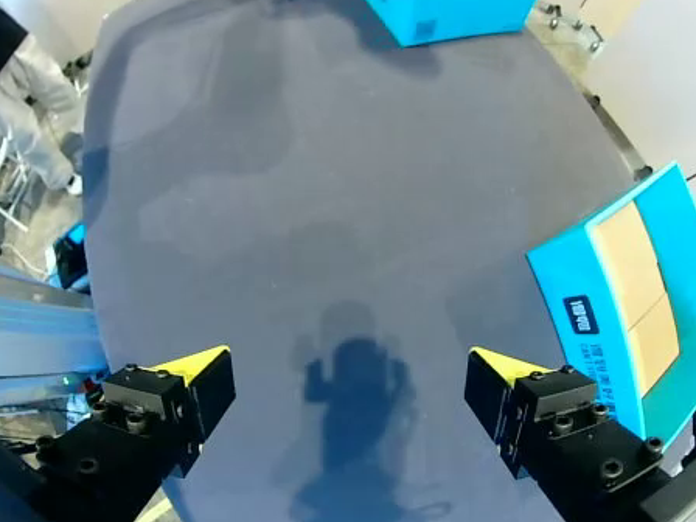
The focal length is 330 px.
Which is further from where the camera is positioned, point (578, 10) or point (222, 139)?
point (578, 10)

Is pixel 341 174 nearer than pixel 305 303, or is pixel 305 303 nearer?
pixel 305 303

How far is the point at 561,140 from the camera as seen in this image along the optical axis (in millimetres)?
459

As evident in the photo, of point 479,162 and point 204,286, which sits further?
point 479,162

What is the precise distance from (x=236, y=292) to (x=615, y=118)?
194.3 cm

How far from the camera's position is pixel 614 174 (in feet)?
1.475

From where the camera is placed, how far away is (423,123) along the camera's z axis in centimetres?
46.0

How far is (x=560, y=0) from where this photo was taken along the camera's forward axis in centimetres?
135.5

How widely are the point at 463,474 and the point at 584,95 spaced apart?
1.947 meters

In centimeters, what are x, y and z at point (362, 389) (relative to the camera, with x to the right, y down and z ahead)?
(1.8, 16.3, 39.4)

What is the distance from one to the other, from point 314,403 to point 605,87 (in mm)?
1925

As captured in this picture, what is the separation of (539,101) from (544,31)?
5.972 feet

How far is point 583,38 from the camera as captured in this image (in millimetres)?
1478

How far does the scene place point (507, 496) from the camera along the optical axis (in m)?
0.358

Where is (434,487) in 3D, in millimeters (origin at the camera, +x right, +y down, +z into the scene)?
(117, 319, 366)

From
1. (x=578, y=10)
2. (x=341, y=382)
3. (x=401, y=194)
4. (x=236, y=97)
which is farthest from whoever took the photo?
(x=578, y=10)

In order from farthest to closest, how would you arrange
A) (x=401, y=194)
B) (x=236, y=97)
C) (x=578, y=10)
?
(x=578, y=10) > (x=236, y=97) > (x=401, y=194)

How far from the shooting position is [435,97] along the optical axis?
0.469 meters

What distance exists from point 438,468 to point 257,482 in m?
0.249

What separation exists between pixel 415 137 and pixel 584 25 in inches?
95.49

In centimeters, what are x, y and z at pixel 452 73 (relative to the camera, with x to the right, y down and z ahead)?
(18.3, -32.1, 47.9)

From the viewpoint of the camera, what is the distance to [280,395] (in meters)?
0.392

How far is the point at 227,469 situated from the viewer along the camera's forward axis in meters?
0.370
